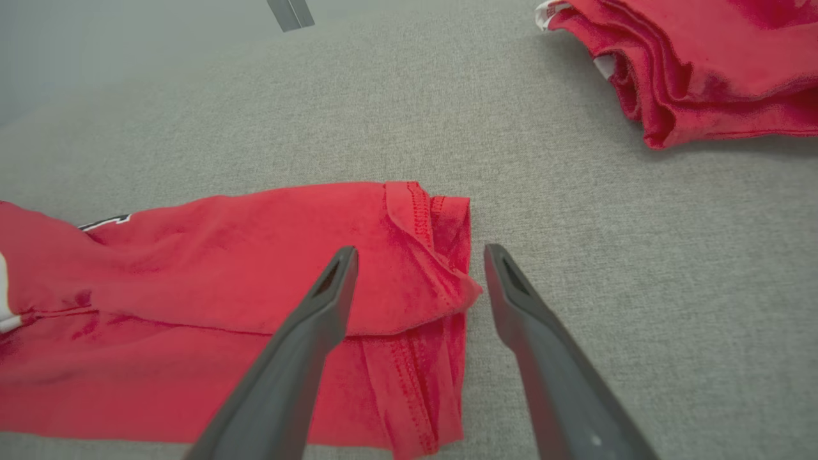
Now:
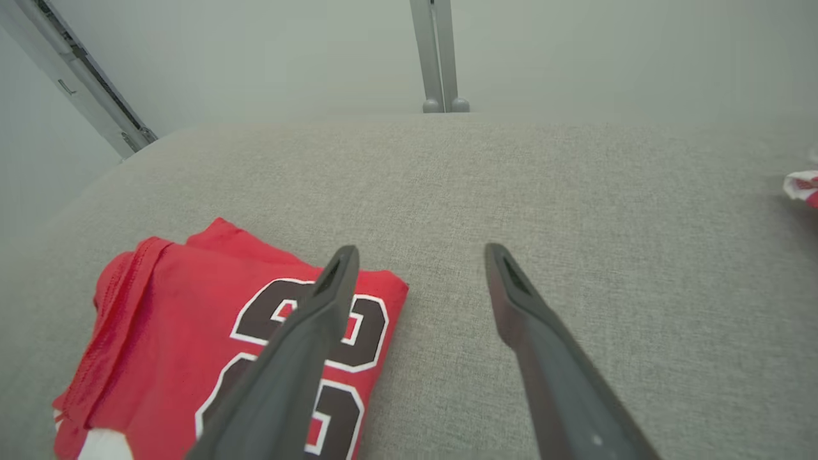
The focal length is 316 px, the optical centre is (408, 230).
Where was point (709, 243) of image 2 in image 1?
[472, 87]
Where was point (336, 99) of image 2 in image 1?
[188, 52]
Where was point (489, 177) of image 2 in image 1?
[294, 80]
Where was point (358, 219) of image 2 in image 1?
[167, 151]
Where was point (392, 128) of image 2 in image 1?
[213, 59]
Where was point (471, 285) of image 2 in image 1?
[266, 178]
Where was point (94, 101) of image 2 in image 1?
out of view
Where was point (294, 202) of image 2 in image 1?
[108, 155]
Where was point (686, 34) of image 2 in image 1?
out of view
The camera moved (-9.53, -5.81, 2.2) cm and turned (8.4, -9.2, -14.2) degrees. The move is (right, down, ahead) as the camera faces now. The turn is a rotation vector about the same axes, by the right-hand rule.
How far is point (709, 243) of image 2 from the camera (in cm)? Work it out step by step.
In image 1: (472, 87)
Lens distortion: too large to triangulate
Depth by eye ≈ 19.9 cm
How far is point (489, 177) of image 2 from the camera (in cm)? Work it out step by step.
In image 1: (294, 80)
Lens distortion: small
Without the rotation = (294, 80) rotated by (-8.4, 9.2, 14.2) degrees = (384, 122)
Parallax in x = 384 − 489 = -105 px
Pixels from centre = 384 − 408 = -24 px
Depth = (focal length × move right − pixels from centre × move ahead) ÷ parallax = (316 × (-9.53) − (-24) × 2.2) ÷ (-105) = (-3011.48 − (-52.8)) ÷ (-105) = -2958.68 ÷ (-105) = 28.2 cm
